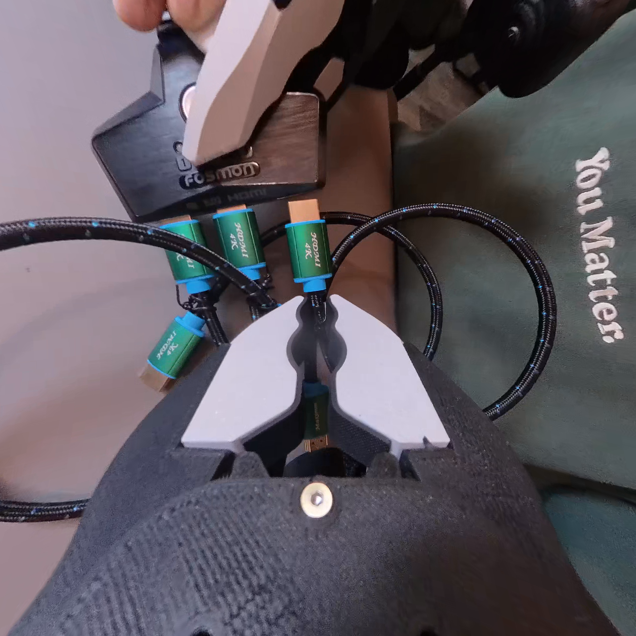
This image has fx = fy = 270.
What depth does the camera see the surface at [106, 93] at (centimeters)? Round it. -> 13cm
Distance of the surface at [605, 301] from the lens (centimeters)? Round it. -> 17cm
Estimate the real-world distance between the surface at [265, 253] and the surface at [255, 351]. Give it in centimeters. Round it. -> 11cm
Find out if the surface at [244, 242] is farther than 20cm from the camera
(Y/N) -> N
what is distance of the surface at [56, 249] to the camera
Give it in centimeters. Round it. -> 12cm
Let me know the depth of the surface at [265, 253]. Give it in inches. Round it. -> 7in
